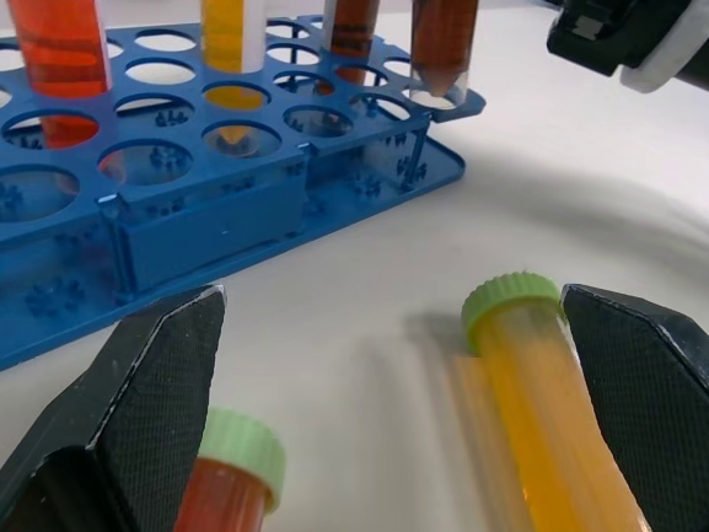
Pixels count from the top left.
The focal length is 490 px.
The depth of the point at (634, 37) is 0.156 metres.
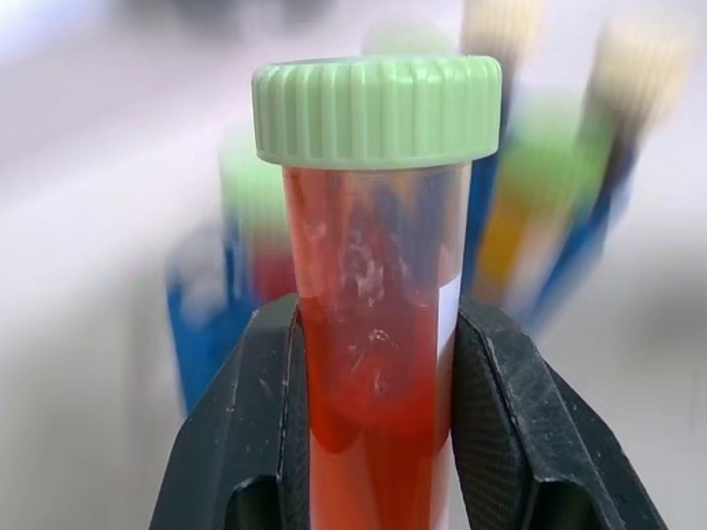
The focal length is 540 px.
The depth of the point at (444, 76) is 0.067 metres.
